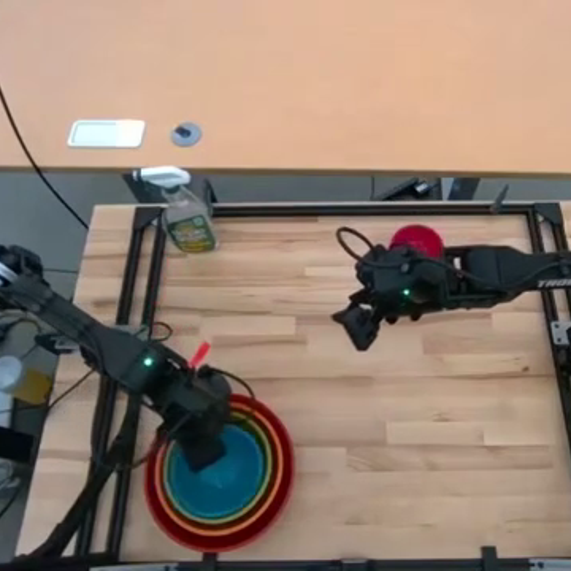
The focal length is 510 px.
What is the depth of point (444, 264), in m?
0.654
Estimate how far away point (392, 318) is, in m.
0.744
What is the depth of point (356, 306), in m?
0.712
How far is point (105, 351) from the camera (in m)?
0.671
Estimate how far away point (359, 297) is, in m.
0.831
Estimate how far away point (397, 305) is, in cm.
71.8
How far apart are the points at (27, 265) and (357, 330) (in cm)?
46.2
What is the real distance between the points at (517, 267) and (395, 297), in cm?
17.1
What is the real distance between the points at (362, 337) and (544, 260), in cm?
25.8
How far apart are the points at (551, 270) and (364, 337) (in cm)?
25.8
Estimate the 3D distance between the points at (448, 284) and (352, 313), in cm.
13.9
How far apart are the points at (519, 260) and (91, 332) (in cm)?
56.8
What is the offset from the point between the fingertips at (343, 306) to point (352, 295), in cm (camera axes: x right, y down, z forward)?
1.6, -1.8, 1.4
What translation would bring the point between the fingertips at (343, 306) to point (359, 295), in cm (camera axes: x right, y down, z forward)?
2.6, -1.8, 0.7
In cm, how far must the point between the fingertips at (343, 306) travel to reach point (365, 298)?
3.9
